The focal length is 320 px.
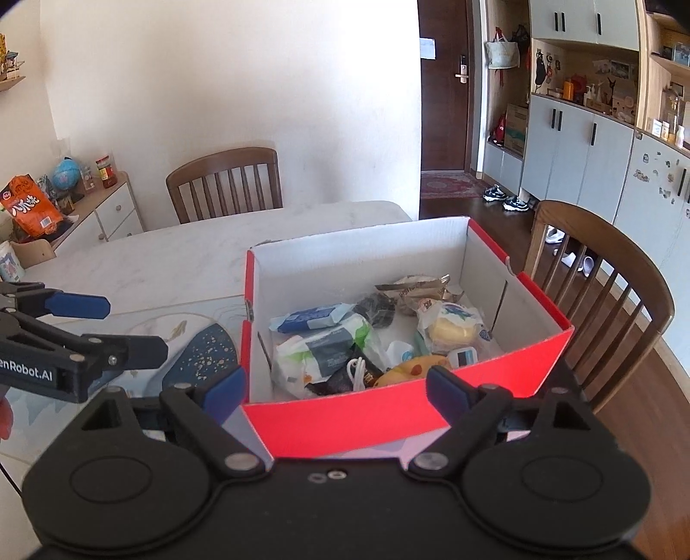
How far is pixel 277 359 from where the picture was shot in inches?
12.09

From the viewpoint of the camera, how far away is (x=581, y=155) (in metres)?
1.418

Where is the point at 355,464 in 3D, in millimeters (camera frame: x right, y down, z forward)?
(4, 33, 57)

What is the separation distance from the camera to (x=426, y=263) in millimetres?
407

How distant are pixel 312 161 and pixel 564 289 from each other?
3.359 feet

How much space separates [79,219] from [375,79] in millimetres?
1193

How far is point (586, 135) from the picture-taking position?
1317mm

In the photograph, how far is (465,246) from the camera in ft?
1.287

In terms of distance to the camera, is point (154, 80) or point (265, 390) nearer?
point (265, 390)

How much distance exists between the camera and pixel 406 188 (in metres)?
1.342

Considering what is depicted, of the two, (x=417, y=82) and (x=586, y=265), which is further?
(x=586, y=265)

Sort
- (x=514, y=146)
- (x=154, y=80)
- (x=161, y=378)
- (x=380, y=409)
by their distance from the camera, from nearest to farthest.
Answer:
(x=380, y=409) → (x=161, y=378) → (x=154, y=80) → (x=514, y=146)

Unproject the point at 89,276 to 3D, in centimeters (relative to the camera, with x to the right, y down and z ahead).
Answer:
(-54.6, -3.9, 55.3)

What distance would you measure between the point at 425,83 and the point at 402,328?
2.843 m

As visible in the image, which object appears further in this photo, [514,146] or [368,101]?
[514,146]

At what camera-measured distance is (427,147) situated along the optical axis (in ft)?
9.002

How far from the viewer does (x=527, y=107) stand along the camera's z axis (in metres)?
1.839

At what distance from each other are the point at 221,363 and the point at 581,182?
2.161 m

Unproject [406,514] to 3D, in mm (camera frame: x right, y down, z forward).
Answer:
(11, 36, 43)

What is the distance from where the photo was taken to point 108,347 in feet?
0.434

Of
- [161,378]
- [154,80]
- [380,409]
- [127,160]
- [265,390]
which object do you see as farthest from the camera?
[127,160]

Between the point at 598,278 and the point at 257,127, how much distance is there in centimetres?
205.5

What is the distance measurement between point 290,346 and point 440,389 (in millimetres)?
215
